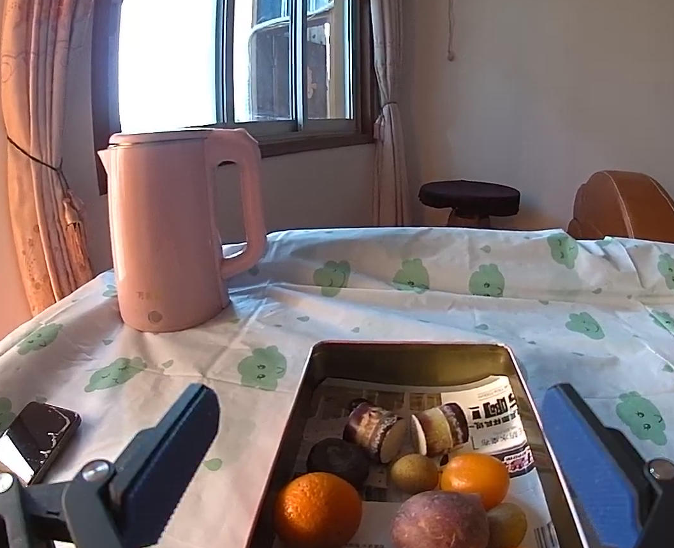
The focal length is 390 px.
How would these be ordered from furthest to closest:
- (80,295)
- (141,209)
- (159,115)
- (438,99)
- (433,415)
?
(438,99)
(159,115)
(80,295)
(141,209)
(433,415)

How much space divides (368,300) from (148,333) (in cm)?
25.1

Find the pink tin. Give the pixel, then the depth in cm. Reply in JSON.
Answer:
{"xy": [288, 427], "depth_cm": 20.6}

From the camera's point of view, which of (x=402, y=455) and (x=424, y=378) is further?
(x=424, y=378)

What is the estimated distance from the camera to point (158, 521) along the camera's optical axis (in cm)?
7.0

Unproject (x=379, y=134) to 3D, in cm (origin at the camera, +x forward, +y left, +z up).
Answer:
(231.9, -25.0, 87.3)

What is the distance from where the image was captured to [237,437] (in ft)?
0.833

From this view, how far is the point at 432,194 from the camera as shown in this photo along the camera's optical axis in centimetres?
210.9

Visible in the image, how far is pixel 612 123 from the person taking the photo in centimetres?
185.9

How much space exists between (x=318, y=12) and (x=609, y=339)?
2.215 metres

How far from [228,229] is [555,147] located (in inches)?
79.49

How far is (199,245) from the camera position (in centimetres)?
40.6

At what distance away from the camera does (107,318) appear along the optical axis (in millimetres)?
405

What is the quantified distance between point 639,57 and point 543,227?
4.517 ft

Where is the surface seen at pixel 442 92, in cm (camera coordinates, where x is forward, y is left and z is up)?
(235.3, -68.7, 122.9)

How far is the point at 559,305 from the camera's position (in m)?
0.402

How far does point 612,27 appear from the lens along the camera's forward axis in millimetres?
1619

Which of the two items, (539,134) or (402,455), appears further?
(539,134)
